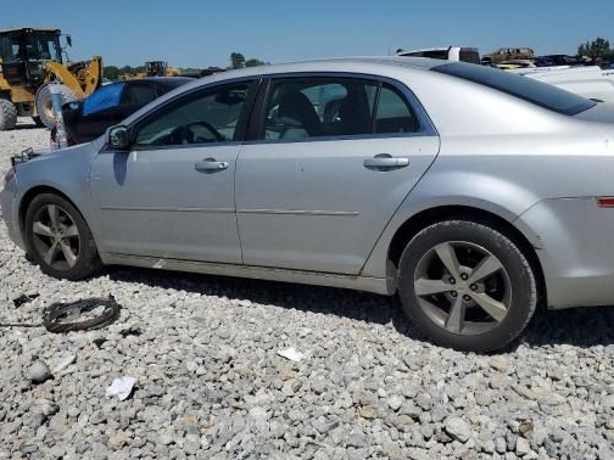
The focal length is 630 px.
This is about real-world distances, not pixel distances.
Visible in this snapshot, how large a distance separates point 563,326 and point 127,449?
2469 millimetres

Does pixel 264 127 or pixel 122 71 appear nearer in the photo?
pixel 264 127

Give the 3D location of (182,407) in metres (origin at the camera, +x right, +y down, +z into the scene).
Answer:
(-0.61, 0.87, 3.12)

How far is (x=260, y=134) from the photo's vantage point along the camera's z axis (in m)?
3.88

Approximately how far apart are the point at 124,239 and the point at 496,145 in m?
2.70

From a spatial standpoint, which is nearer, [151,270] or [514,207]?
[514,207]

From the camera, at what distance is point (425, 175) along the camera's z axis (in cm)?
326

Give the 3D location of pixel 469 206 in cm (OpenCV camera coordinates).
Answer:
(83, -12, 316)

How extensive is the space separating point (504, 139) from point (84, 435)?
2.48 m

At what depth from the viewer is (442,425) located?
282 cm

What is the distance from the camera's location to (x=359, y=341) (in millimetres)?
3666

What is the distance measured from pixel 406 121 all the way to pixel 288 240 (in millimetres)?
1003

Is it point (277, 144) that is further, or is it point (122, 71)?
point (122, 71)

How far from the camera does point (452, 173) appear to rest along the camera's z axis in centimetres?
319

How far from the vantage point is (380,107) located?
11.6 feet

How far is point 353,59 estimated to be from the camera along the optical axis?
389cm

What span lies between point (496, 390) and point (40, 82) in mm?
19212

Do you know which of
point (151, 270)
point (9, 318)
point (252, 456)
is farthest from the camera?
point (151, 270)

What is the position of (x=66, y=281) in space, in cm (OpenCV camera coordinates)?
(-187, 40, 498)

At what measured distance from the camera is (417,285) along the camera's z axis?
341cm

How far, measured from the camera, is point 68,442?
9.57ft

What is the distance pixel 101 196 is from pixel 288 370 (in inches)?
79.1

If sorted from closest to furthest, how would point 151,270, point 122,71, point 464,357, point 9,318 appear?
point 464,357 → point 9,318 → point 151,270 → point 122,71
